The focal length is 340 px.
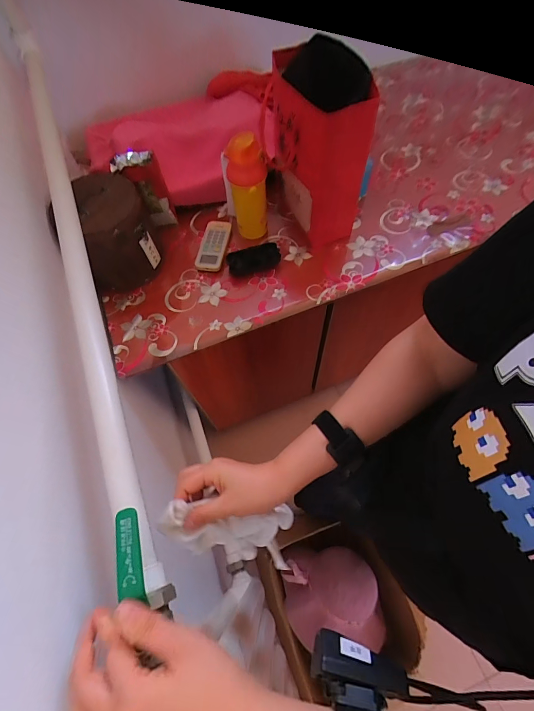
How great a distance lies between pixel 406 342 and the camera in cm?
37.3

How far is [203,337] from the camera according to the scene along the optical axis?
67.9 cm

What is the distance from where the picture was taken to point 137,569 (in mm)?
283

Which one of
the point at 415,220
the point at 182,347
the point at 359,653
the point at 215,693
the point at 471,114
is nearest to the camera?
the point at 215,693

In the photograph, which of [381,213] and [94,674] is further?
[381,213]

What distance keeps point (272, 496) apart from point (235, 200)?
576 mm

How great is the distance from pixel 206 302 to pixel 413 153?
0.646 m

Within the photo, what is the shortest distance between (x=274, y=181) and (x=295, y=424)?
3.085ft

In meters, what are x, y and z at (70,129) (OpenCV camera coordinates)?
(-0.562, -0.645, 0.977)

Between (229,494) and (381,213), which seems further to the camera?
(381,213)

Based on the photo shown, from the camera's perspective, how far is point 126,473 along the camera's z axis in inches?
14.29

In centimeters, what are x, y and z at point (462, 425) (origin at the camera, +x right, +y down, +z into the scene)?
(13.9, 5.0, 24.4)

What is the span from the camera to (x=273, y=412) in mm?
1327

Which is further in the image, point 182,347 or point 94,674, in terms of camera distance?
point 182,347

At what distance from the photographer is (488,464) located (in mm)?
219

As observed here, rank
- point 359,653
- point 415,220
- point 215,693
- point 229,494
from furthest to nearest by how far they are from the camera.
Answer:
1. point 415,220
2. point 229,494
3. point 359,653
4. point 215,693

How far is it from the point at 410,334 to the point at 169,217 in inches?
24.39

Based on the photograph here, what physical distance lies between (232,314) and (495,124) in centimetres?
85.6

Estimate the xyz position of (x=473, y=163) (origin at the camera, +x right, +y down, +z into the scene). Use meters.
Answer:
(0.498, -0.465, 0.828)

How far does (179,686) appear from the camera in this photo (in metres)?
0.222

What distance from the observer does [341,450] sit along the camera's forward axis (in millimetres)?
364

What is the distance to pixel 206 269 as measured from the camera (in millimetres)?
733

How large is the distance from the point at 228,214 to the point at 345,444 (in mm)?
631
